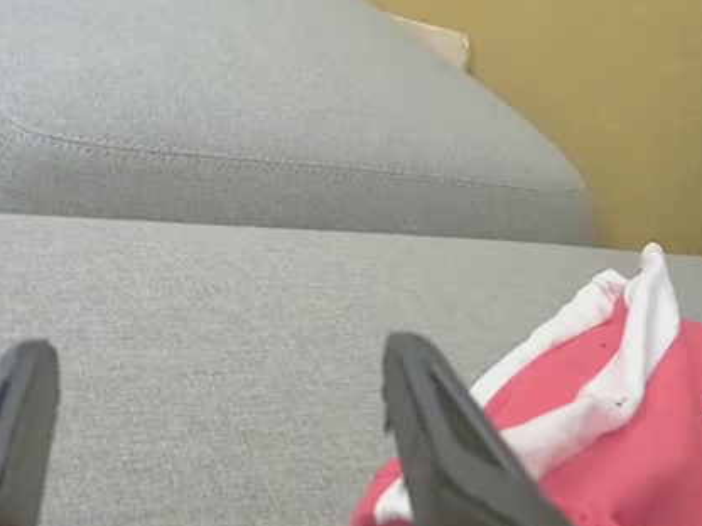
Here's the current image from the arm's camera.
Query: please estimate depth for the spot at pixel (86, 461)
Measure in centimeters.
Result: The camera is 22.8 centimeters from the spot at pixel (86, 461).
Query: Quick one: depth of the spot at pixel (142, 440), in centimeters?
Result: It's roughly 24.3 centimeters from the lens.
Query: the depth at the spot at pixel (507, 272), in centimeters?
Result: Its depth is about 44.9 centimeters.
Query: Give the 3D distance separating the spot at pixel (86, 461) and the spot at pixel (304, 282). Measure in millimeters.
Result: Close to 158 millimeters.
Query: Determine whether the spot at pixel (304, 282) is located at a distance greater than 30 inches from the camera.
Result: no
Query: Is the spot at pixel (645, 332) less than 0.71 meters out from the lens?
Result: yes
